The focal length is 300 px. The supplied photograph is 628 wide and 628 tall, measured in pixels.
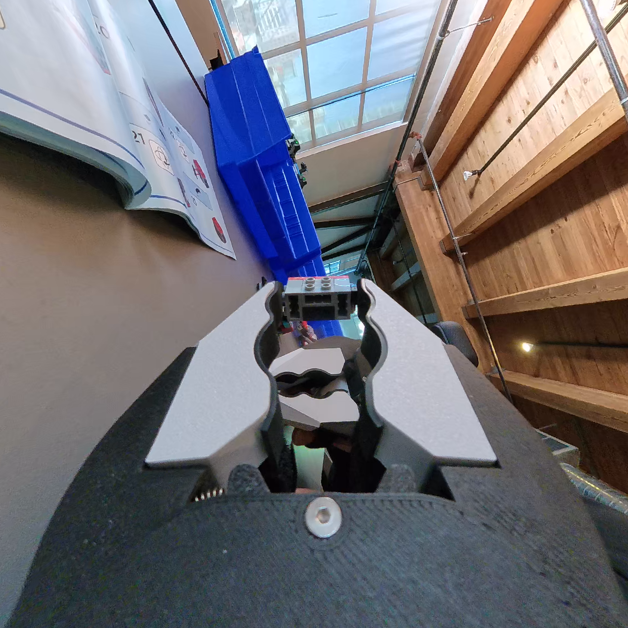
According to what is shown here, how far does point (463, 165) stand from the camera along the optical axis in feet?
14.345

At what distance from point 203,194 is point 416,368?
0.282 metres

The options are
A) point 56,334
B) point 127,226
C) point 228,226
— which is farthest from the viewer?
point 228,226

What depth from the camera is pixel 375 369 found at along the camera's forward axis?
84 millimetres

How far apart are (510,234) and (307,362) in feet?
14.827

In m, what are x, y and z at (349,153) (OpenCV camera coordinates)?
(0.557, -2.512, 4.694)

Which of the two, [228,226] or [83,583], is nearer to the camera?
[83,583]

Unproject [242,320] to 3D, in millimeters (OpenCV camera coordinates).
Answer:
(-25, 2, 105)

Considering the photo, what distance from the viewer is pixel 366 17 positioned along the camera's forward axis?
2820 mm

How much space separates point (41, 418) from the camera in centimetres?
8.3

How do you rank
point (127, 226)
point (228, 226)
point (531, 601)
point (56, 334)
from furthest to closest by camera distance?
point (228, 226) → point (127, 226) → point (56, 334) → point (531, 601)

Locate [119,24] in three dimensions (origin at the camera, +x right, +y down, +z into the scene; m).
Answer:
(-0.115, -0.171, 0.181)

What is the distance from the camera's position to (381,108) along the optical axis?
405.6 centimetres

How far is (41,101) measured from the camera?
9.2cm

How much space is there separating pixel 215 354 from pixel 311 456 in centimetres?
37.4

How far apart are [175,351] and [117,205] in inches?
3.03

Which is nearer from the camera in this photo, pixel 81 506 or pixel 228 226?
pixel 81 506

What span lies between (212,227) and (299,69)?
379.7 centimetres

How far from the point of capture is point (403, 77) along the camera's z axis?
3.617 metres

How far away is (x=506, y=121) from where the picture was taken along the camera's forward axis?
3.339 m

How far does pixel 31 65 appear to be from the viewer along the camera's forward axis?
0.093 m

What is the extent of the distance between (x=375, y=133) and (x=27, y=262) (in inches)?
201.29
